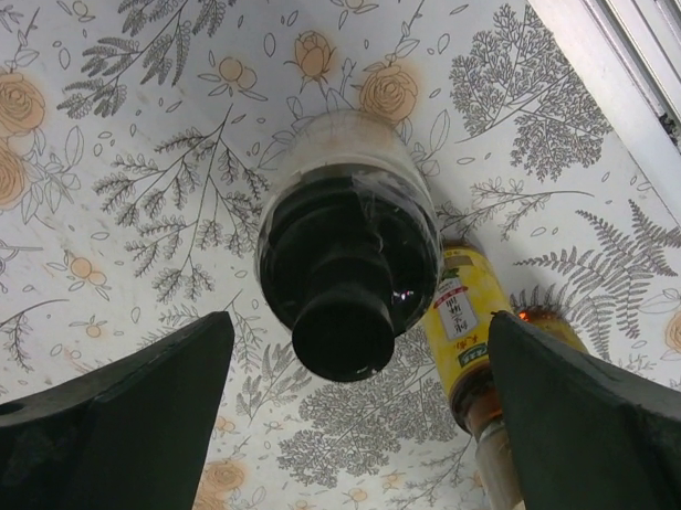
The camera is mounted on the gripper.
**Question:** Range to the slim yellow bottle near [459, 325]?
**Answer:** 193 mm

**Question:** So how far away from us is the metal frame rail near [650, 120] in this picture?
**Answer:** 241 mm

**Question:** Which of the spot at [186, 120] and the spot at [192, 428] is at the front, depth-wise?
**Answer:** the spot at [192, 428]

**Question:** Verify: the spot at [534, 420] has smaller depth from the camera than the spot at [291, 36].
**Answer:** yes

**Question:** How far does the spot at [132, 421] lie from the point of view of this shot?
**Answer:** 86 mm

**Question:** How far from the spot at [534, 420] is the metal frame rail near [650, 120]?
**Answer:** 211 mm

